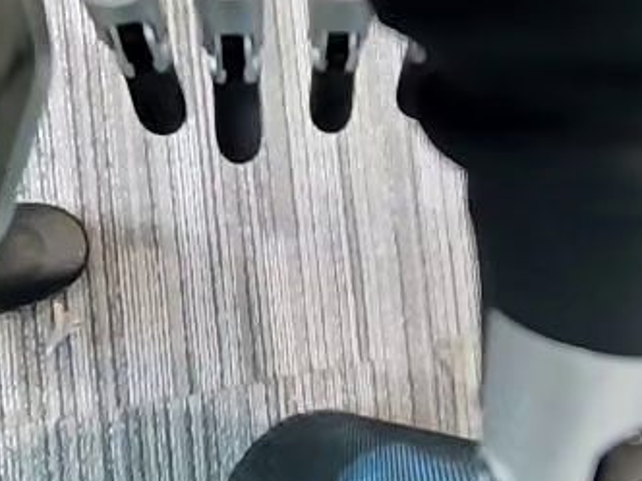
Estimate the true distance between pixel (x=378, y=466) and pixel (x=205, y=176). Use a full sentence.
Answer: The direct distance between pixel (x=378, y=466) and pixel (x=205, y=176) works out to 25.4 cm.
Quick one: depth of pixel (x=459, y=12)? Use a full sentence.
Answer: From the look of it, pixel (x=459, y=12) is 4.8 cm from the camera.
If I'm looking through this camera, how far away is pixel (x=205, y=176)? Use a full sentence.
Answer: Pixel (x=205, y=176) appears at a camera distance of 46.5 cm.
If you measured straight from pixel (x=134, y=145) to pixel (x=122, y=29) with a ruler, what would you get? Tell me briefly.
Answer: Straight-line distance, pixel (x=134, y=145) to pixel (x=122, y=29): 32.6 cm.
